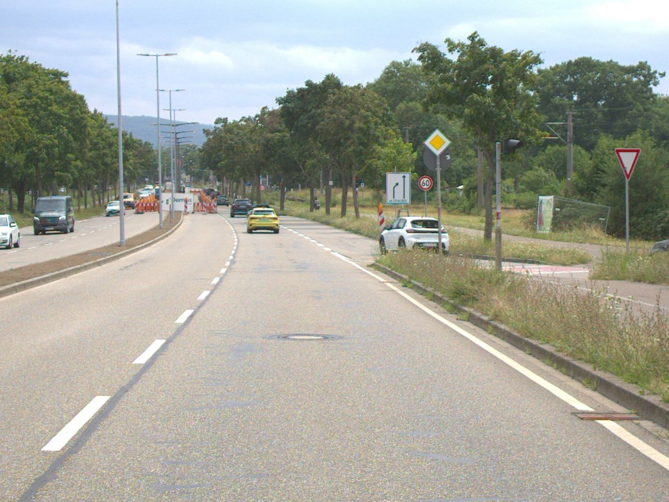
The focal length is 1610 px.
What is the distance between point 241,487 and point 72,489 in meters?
0.93

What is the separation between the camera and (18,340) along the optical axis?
18.8m

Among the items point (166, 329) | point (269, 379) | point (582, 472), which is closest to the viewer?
point (582, 472)

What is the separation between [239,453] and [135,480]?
117cm

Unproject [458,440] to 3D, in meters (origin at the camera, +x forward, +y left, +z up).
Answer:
(10.91, -0.84, -1.27)

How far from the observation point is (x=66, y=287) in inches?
1219

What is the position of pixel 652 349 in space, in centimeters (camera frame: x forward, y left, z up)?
(1358, -266, -82)

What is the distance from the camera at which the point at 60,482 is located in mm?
9069

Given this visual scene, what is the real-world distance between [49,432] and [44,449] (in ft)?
2.31

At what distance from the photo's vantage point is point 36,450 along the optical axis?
1025 centimetres

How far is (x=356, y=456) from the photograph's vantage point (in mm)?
10186

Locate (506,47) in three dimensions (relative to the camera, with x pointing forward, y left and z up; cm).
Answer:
(6006, -639, 751)

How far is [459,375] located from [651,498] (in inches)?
255

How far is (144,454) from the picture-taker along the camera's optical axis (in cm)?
1014

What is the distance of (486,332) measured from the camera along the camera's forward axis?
67.8 ft

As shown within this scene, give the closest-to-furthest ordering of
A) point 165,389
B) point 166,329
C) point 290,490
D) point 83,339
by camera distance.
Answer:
point 290,490 → point 165,389 → point 83,339 → point 166,329

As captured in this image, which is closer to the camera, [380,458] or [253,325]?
[380,458]

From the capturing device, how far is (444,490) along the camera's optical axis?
887 centimetres

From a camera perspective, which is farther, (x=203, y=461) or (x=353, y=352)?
(x=353, y=352)

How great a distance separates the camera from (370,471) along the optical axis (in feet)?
31.4

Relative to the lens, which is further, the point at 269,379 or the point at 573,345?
the point at 573,345

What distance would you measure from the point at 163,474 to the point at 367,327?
39.7 feet

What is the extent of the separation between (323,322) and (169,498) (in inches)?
539
